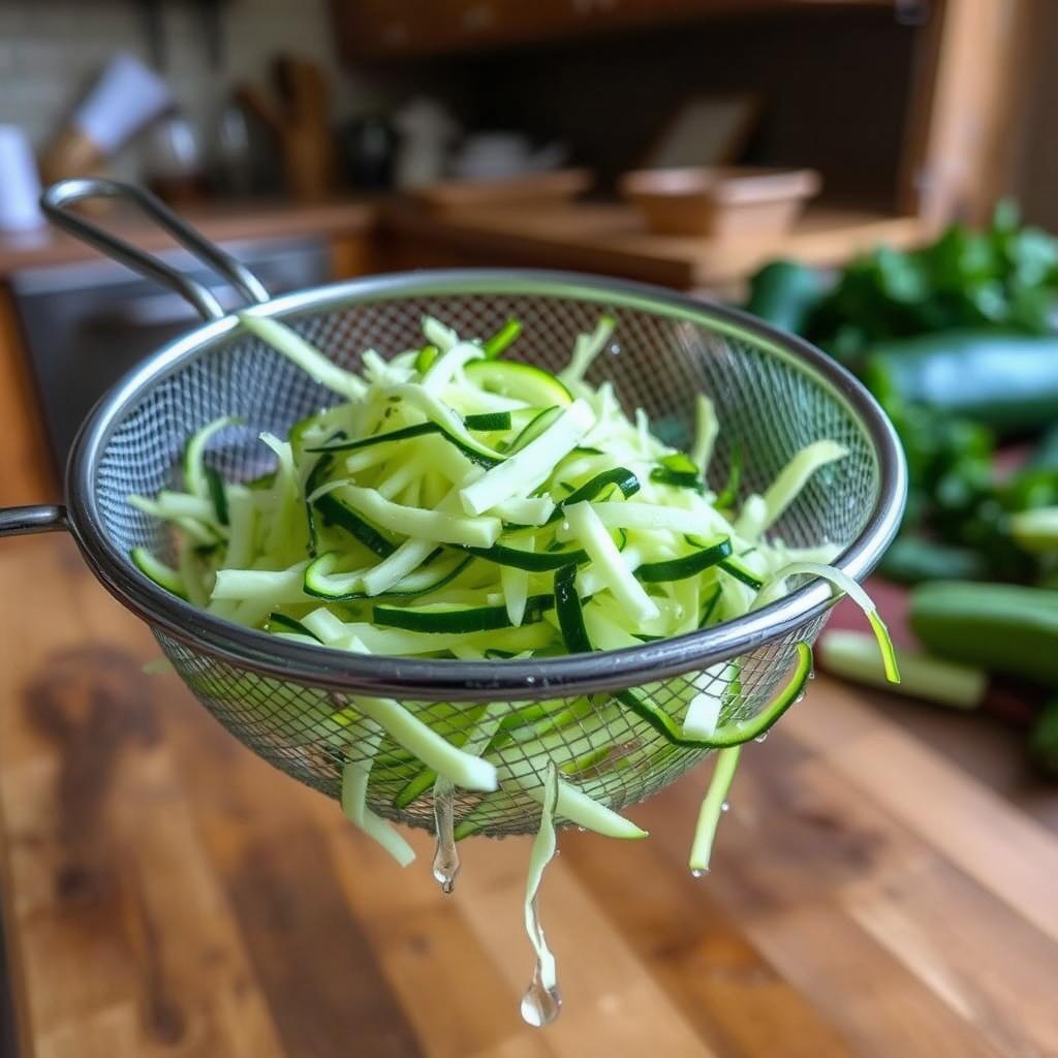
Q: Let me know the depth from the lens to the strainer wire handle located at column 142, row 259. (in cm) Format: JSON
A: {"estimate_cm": 40}
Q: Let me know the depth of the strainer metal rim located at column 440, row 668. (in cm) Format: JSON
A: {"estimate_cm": 30}
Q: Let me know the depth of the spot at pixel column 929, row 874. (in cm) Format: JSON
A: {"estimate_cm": 42}
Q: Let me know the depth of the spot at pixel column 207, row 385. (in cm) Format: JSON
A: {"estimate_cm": 43}
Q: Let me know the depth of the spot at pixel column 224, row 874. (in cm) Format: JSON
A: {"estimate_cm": 43}
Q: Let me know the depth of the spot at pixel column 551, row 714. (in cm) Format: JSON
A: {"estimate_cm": 32}
